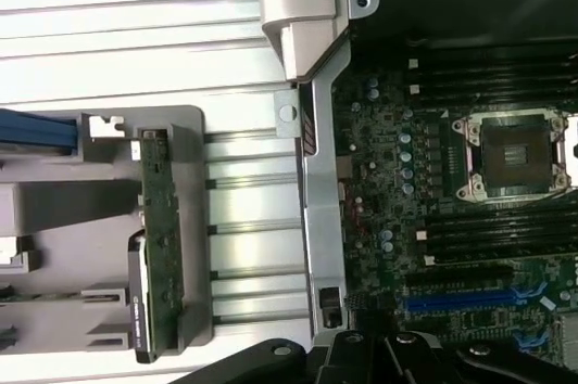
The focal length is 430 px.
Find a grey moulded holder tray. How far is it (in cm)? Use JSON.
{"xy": [80, 314], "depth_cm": 36.3}
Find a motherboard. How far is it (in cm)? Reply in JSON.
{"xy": [511, 182], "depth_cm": 35.3}
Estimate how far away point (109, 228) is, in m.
0.363
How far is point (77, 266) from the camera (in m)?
0.363
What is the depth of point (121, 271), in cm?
36.4
